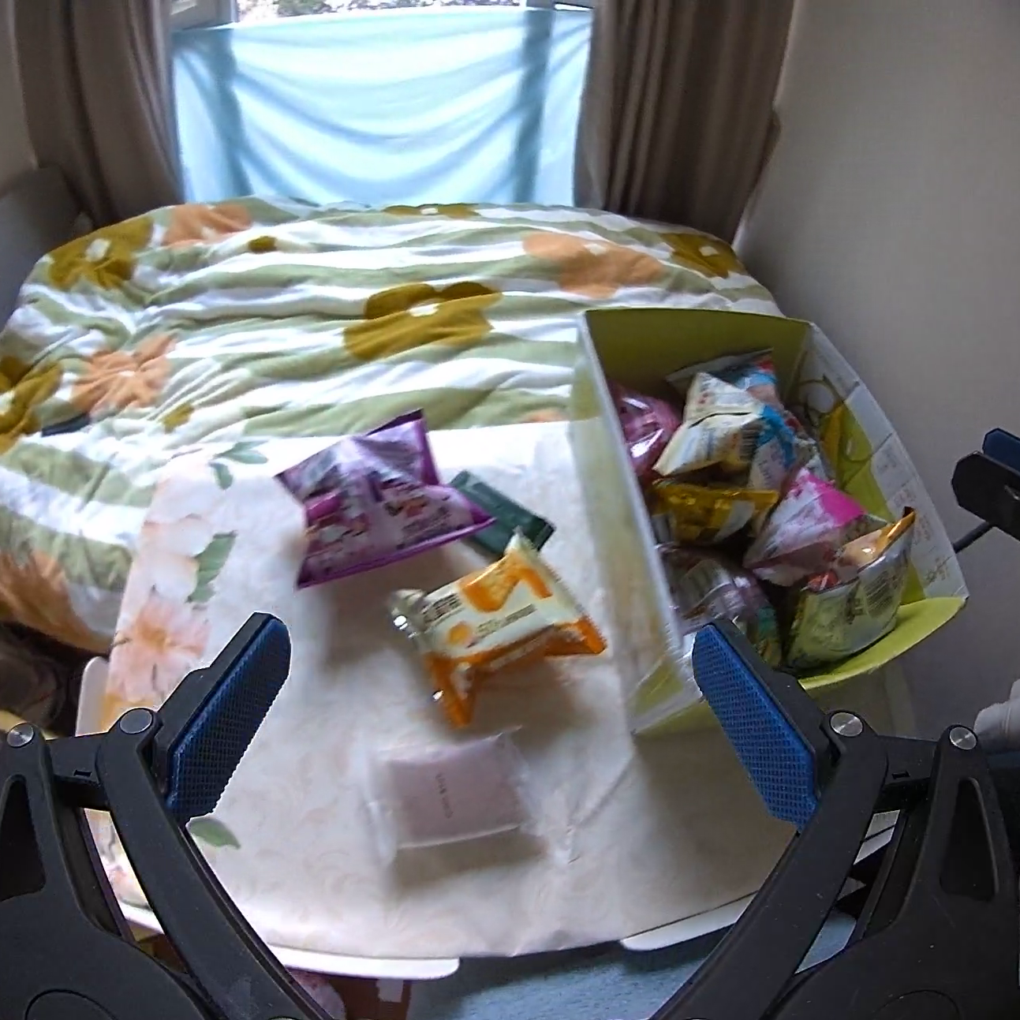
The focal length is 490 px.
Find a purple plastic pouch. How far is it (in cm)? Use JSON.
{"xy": [376, 506], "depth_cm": 31.7}
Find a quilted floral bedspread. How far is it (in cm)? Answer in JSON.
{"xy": [274, 316], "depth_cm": 83.3}
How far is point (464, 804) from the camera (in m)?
0.242
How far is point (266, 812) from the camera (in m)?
0.246
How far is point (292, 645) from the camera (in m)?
0.320
